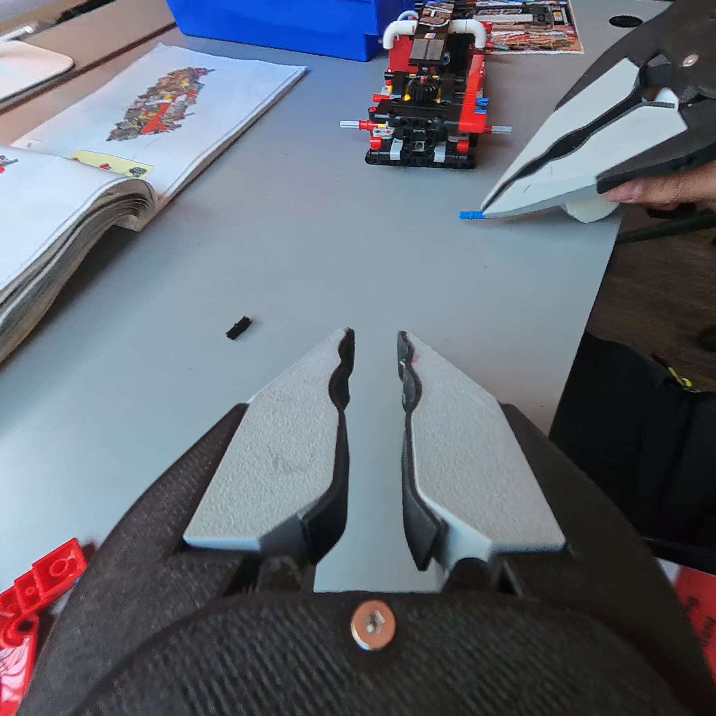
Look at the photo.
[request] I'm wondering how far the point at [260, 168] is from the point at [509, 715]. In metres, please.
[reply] 0.351
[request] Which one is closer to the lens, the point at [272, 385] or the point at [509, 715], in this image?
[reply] point at [509, 715]
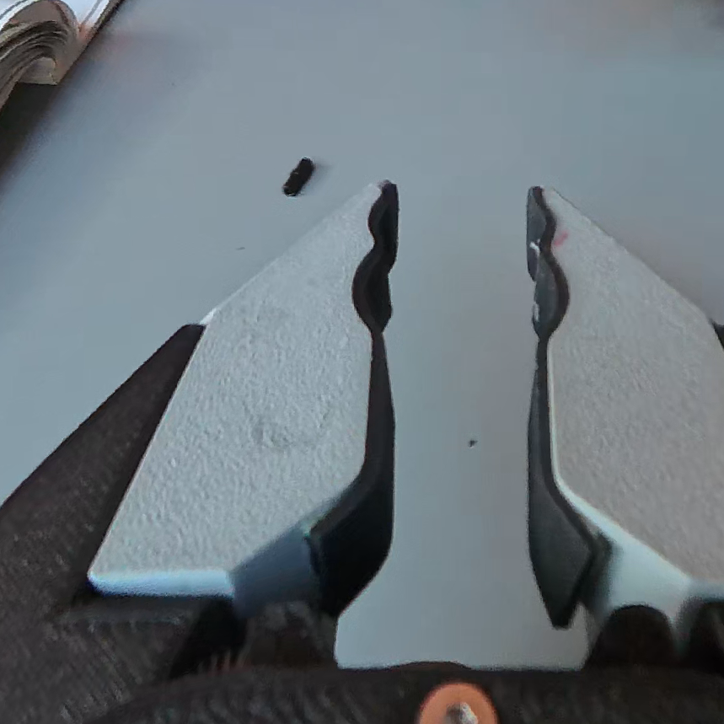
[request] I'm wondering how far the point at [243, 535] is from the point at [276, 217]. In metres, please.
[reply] 0.183
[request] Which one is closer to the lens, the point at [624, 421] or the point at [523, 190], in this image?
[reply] point at [624, 421]
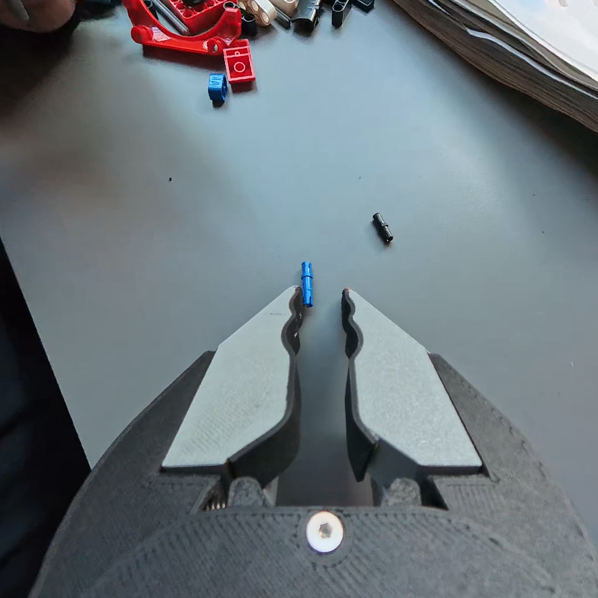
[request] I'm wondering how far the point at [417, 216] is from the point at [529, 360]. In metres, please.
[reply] 0.093
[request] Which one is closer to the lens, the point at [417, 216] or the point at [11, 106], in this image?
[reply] point at [417, 216]
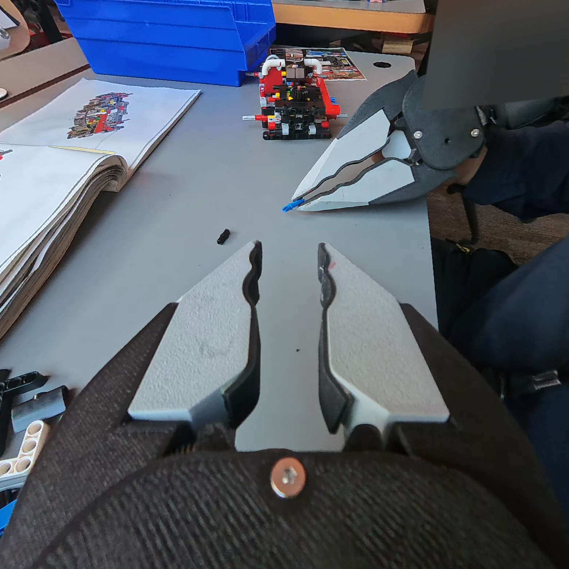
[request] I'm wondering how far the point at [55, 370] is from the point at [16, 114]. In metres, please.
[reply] 0.425
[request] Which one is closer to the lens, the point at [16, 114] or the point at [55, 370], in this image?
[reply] point at [55, 370]
